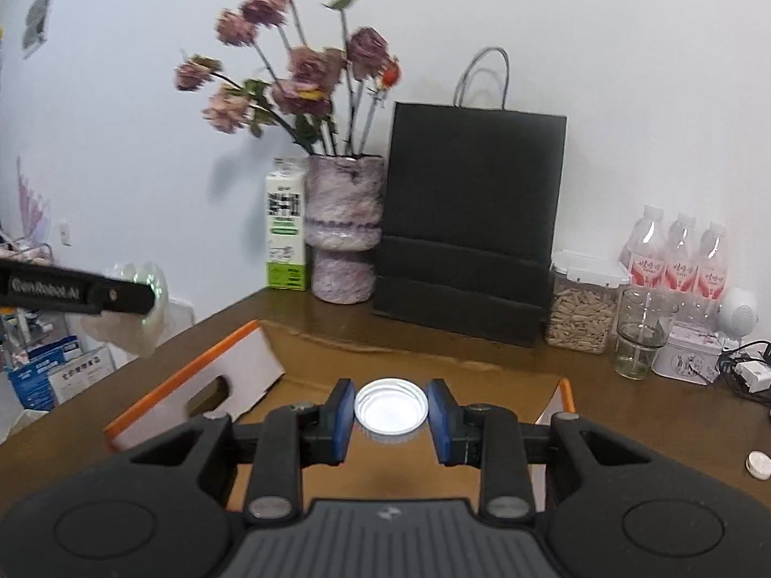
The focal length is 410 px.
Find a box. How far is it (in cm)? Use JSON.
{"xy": [286, 183], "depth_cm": 66.3}
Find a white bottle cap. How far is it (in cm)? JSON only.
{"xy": [389, 407], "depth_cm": 12.9}
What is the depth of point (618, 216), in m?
0.571
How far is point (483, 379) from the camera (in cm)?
38.4
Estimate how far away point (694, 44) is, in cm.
41.7
